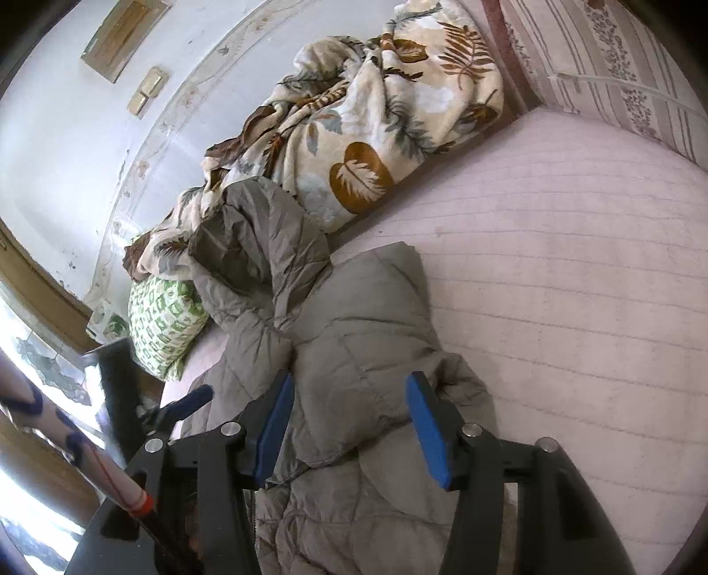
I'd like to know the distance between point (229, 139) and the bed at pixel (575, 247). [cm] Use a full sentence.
The distance of point (229, 139) from the bed at pixel (575, 247) is about 73.1 cm.
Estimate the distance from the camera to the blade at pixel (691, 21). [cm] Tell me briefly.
I don't see any blade in this image.
